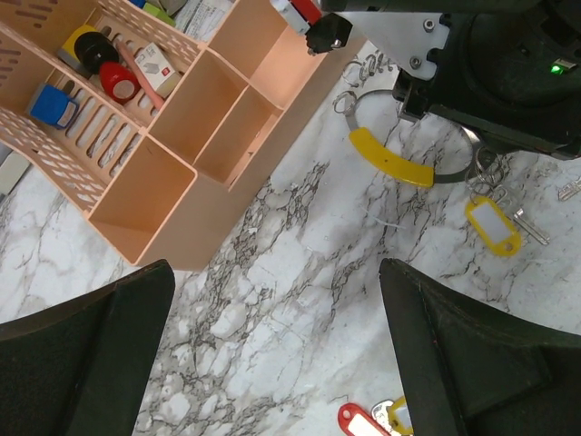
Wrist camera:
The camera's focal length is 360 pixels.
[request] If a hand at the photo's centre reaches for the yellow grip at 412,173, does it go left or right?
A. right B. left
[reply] A
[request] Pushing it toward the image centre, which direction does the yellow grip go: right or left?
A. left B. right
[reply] A
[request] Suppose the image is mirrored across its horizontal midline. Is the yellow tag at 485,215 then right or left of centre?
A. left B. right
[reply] B
